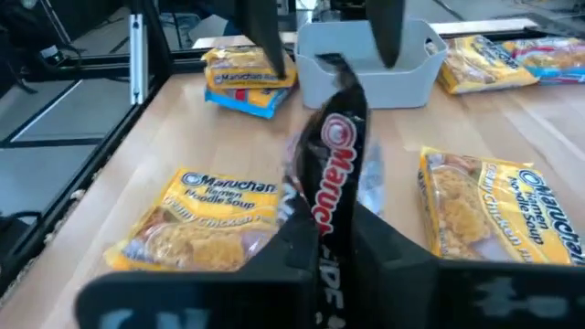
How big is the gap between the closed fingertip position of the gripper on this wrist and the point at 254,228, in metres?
0.14

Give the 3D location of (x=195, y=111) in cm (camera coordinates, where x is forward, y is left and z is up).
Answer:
(45.1, 14.4, 8.1)

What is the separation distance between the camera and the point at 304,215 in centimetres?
8.8

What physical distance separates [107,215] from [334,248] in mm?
301

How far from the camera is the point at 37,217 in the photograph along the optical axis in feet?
1.00

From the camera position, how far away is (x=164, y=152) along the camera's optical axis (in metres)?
0.38

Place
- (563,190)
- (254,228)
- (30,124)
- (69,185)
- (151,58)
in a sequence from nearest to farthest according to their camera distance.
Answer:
1. (254,228)
2. (563,190)
3. (69,185)
4. (151,58)
5. (30,124)

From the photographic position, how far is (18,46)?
0.52m

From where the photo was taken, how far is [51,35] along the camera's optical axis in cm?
54.2

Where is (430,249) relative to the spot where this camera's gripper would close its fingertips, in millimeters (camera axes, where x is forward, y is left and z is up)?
(138, -105, -51)

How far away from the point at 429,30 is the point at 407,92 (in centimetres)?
10.8

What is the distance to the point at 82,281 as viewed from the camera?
0.828 ft

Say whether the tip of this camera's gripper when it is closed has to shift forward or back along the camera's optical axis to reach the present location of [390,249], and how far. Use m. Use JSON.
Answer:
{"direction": "back", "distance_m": 0.042}

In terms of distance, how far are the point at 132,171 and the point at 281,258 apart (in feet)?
1.15

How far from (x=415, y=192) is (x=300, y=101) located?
22.2cm

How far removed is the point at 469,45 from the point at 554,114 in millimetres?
165

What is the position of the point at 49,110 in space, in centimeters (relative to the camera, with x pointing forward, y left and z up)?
(210.4, 171.0, 39.5)

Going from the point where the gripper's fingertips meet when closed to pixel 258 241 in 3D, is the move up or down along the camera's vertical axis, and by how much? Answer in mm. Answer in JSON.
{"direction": "down", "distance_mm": 41}

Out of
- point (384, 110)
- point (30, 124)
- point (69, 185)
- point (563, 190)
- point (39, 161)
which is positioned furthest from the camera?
point (30, 124)

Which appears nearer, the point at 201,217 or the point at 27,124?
the point at 201,217

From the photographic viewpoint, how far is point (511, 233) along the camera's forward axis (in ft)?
0.73

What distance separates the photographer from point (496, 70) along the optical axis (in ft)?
1.38

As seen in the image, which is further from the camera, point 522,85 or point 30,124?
point 30,124

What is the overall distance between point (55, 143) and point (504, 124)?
87.18 inches

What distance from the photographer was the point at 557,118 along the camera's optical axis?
1.232 feet

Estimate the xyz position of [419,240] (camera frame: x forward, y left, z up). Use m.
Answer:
(0.260, -0.112, -0.065)
